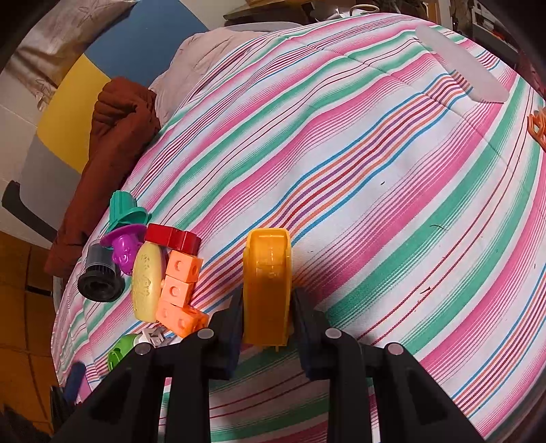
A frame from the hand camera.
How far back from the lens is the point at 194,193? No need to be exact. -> 19 centimeters.
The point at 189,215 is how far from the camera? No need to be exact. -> The camera is 18 centimeters from the point at 189,215.
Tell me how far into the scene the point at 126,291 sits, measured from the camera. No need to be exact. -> 20 centimeters, roughly.
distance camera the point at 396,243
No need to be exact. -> The camera is 11 centimeters from the point at 396,243.
